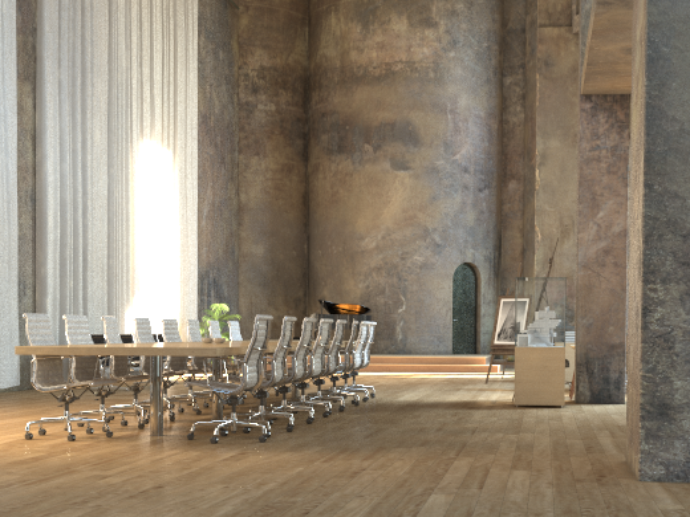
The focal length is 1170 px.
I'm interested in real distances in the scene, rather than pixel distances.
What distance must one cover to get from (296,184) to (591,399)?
1699 centimetres

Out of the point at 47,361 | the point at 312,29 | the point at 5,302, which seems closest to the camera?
the point at 47,361

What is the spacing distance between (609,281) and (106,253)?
30.5 ft

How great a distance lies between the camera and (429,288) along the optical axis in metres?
28.4

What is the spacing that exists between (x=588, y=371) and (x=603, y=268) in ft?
4.28

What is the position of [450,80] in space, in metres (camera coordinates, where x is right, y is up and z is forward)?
(2.58, 4.30, 28.88)

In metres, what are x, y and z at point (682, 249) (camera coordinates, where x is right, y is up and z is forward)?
(2.01, 0.05, 6.89)

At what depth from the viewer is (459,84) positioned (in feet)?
95.1

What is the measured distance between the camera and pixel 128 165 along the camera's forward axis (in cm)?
2125

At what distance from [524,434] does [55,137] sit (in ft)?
34.9

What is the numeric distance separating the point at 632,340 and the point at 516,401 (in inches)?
244

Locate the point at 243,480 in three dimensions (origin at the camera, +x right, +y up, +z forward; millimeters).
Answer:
(-606, -1322, 6883)

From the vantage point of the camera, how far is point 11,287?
16.6 metres

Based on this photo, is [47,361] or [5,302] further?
[5,302]

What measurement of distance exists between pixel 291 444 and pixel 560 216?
13.3 metres

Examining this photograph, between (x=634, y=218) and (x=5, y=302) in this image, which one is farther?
(x=5, y=302)

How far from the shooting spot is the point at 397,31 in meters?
28.8

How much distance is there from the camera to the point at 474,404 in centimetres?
1412

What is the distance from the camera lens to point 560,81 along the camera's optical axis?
852 inches

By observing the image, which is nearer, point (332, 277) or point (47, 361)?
point (47, 361)

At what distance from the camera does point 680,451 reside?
6.81 meters

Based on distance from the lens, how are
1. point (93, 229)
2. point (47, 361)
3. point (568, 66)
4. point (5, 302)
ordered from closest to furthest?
point (47, 361), point (5, 302), point (93, 229), point (568, 66)

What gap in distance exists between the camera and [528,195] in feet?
97.1
